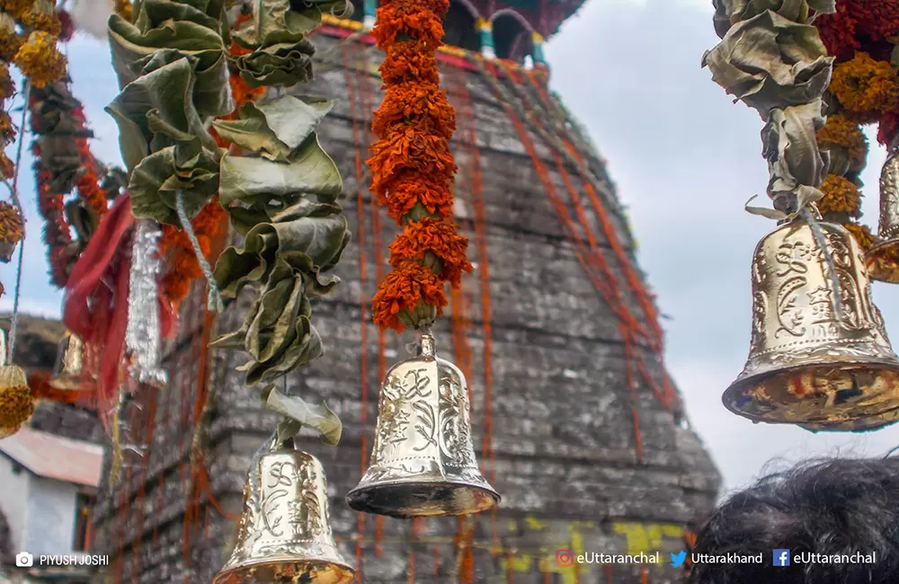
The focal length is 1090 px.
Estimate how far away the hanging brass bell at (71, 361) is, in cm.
458.2
